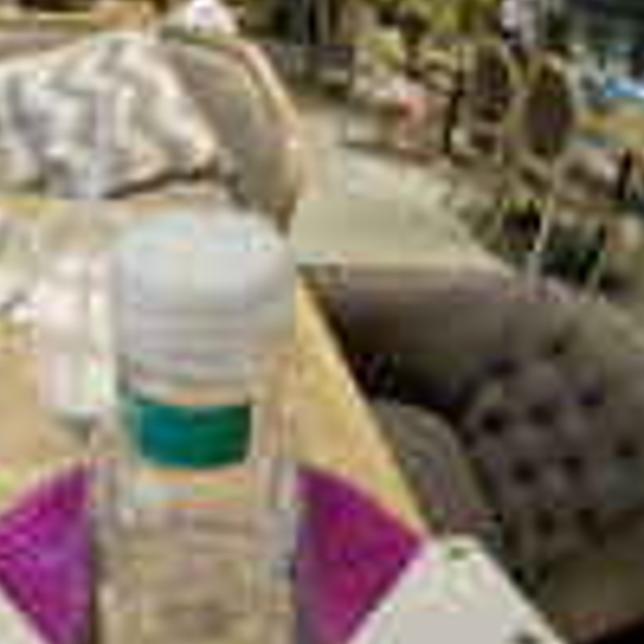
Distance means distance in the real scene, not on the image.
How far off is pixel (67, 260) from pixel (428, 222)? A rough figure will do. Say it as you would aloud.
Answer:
one hundred eight inches
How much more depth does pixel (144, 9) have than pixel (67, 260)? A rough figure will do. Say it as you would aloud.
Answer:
one hundred eleven inches
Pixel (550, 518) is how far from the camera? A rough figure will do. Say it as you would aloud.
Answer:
twenty-four inches
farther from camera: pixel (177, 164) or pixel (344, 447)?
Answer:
pixel (177, 164)
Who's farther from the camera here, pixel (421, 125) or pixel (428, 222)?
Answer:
pixel (421, 125)
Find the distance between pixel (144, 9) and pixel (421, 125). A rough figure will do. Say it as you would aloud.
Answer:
eighty-two inches
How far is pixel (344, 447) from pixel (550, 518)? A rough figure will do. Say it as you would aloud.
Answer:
sixteen inches
